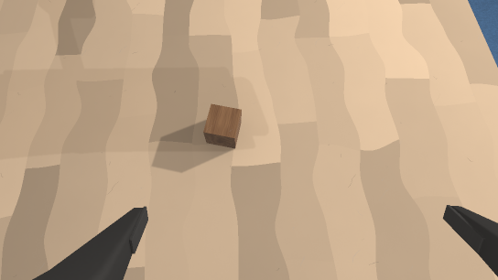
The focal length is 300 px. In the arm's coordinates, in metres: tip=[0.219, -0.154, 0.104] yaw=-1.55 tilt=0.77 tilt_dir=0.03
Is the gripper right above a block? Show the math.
Block: pixel (223, 126)
Going straight down, the gripper lands at: (269, 231)
Offset right in the image ≈ -0.030 m
Offset up in the image ≈ 0.067 m
Image right, in the arm's axes = (cos(yaw), sin(yaw)) = (cos(-1.55), sin(-1.55)) = (0.021, -1.000)
Image up, in the arm's axes = (-sin(yaw), cos(yaw)) = (1.000, 0.021)
Move = offset right · image right + offset up · image up = -0.030 · (0.021, -1.000) + 0.067 · (1.000, 0.021) = (0.066, 0.031) m
Target = tip + move = (0.219, -0.154) + (0.066, 0.031) = (0.285, -0.123) m
Distance to move = √(0.066² + 0.031²) = 0.073 m
Lined up (within 0.02 m)? 0.073 ≥ 0.02, so no
